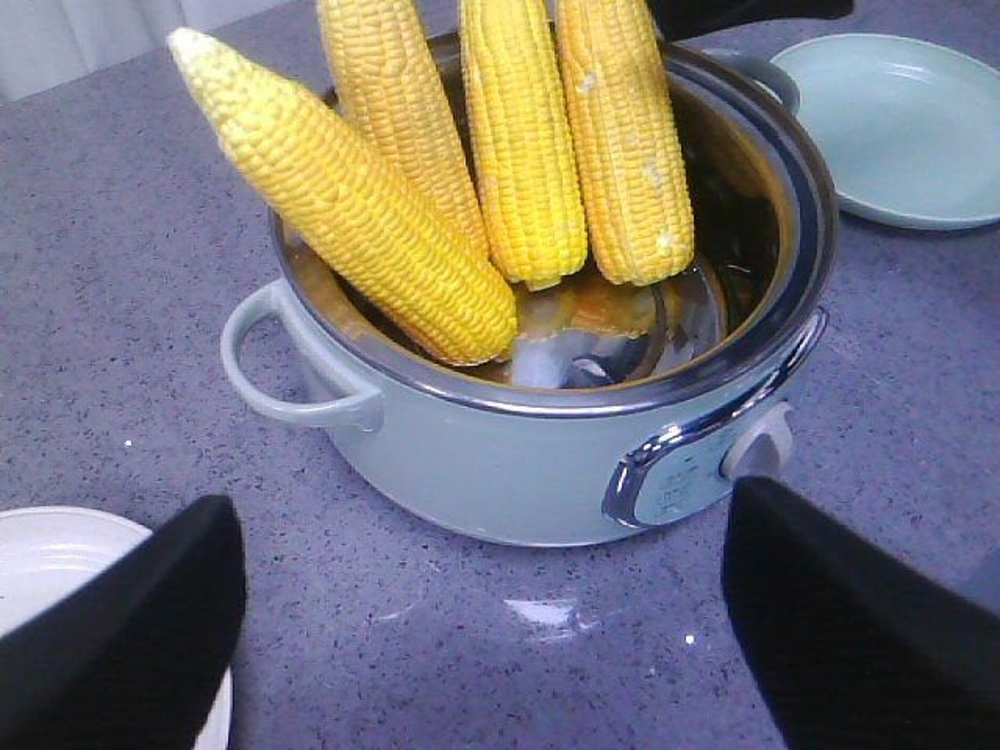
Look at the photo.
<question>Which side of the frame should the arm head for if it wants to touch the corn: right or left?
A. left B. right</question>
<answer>A. left</answer>
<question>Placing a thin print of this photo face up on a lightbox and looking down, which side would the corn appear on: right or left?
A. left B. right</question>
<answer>A. left</answer>
